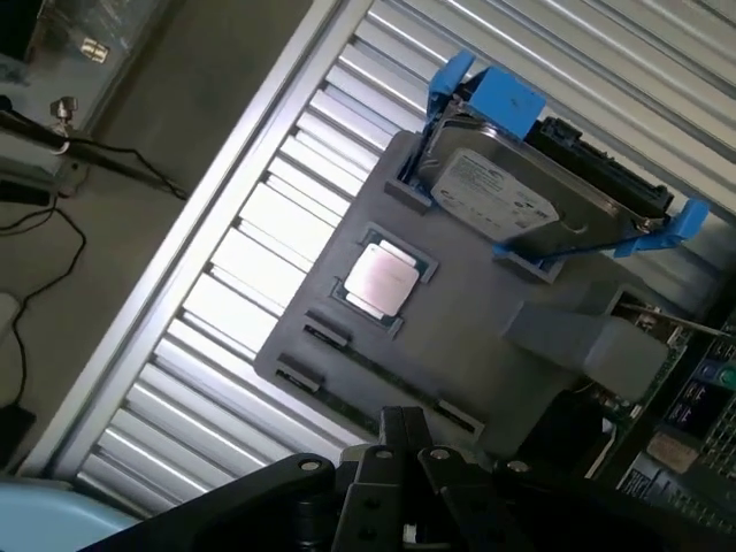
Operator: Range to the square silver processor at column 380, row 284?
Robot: 12.3 inches
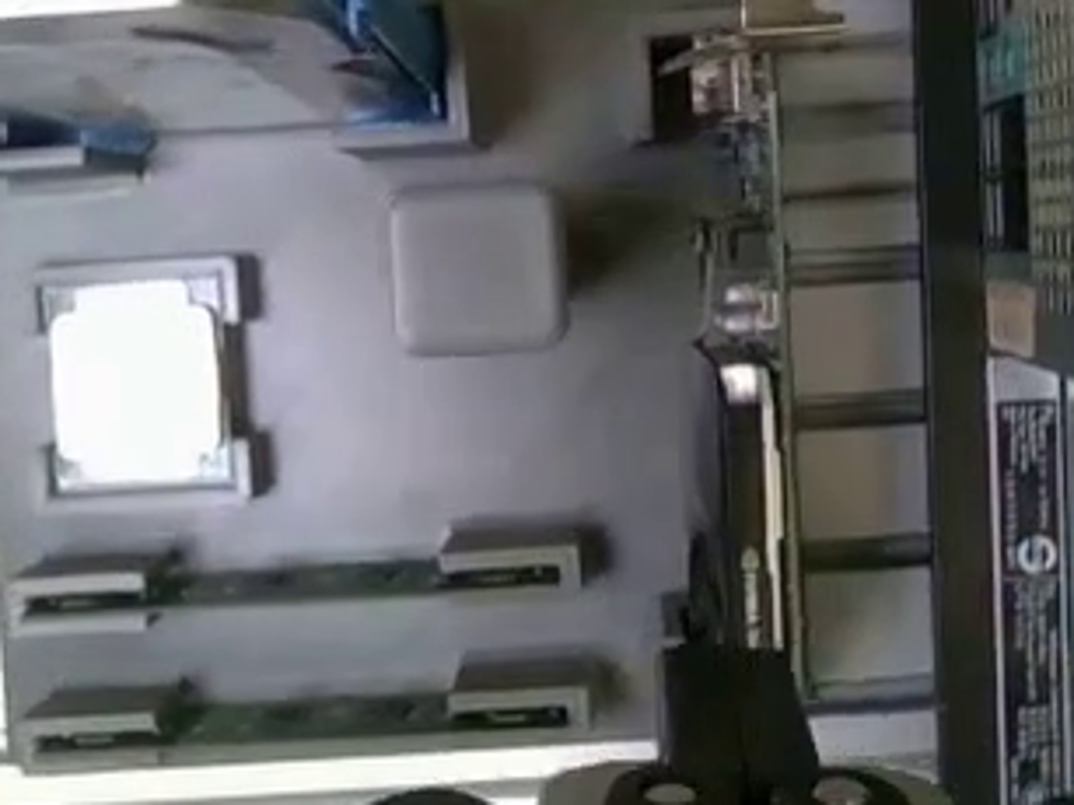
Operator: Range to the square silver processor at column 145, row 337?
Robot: 14.0 inches
